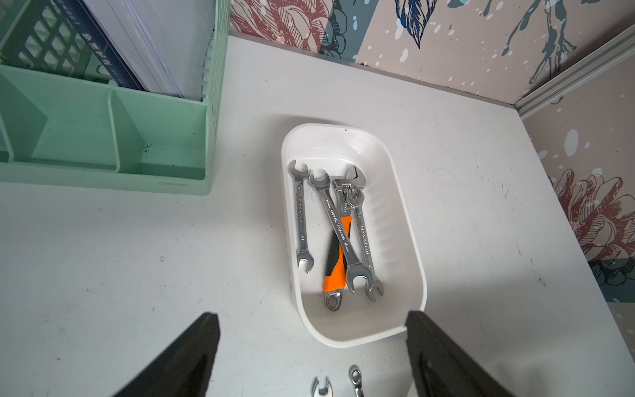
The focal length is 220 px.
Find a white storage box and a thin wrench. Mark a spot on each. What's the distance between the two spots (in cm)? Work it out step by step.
White storage box: at (322, 146), depth ≈ 34.8 cm
Thin wrench: at (298, 175), depth ≈ 34.3 cm
Difference in the image plane ≈ 5.7 cm
Depth difference = 34.8 − 34.3 = 0.5 cm
Distance = √(difference in the image plane² + depth difference²) = √(5.7² + 0.5²) = 5.7 cm
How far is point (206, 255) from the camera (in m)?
0.27
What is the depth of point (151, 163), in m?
0.28
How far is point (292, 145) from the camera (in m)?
0.31
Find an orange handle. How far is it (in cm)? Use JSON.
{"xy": [336, 262], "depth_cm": 30.2}
